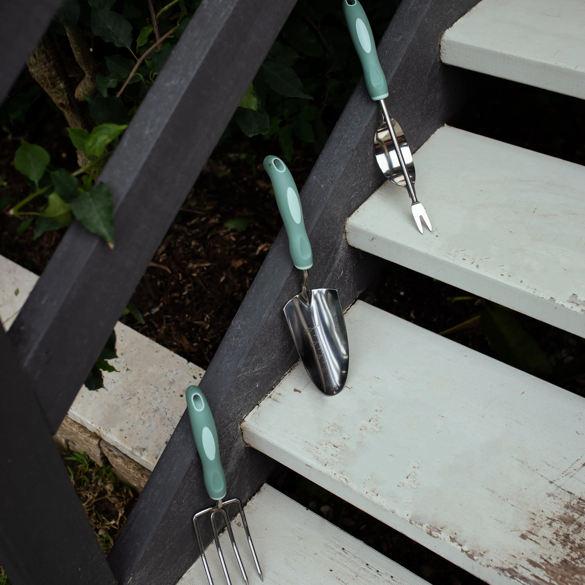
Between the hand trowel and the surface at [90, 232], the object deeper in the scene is the hand trowel.
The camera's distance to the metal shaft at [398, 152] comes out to 1000 millimetres.
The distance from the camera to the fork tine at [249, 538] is 950 millimetres.
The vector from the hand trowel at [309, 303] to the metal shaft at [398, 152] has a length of 205 millimetres.
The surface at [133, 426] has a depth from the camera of 1179 millimetres.
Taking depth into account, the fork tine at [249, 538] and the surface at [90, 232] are 406 millimetres apart.
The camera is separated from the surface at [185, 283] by 1455 millimetres.
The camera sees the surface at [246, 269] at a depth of 1457 millimetres.
